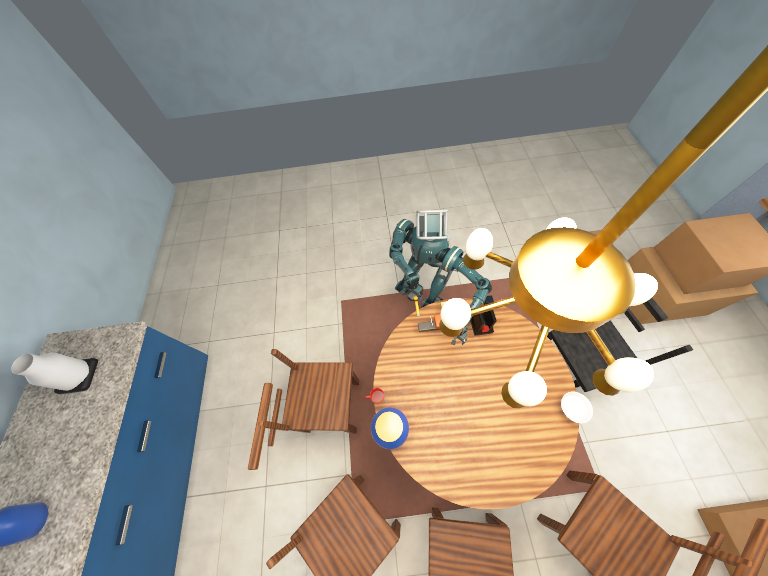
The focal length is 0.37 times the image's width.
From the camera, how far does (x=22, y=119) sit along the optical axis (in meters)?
2.392

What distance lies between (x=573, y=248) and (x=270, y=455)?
108.82 inches

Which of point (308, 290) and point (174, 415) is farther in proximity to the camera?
point (308, 290)

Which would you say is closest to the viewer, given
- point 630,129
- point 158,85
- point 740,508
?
point 740,508

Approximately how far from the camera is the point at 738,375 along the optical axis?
8.673 feet

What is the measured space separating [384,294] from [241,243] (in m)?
1.870

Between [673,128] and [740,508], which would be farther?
[673,128]

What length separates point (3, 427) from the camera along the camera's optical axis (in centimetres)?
202.7

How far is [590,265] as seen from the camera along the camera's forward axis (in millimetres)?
736

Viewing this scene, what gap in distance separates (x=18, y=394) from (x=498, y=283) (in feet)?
13.066

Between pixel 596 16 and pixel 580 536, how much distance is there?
629.5cm

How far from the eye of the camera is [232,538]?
91.59 inches

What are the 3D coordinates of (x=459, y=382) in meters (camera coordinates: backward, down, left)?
(-2.009, 0.623, -0.498)

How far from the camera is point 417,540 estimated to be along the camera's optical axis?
88.72 inches

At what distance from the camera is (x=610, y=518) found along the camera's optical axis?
1894 mm

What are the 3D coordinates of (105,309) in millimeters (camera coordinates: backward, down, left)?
(-2880, 203, 2633)

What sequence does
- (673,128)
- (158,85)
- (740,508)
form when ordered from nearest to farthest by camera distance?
(740,508) < (673,128) < (158,85)

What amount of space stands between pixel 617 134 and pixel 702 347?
297.3 centimetres

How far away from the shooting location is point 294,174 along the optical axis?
4157mm

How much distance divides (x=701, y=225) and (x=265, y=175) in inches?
181.70

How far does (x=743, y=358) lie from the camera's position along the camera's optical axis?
270.6cm

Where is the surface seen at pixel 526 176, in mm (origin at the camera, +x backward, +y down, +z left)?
(-3880, -1420, -1815)
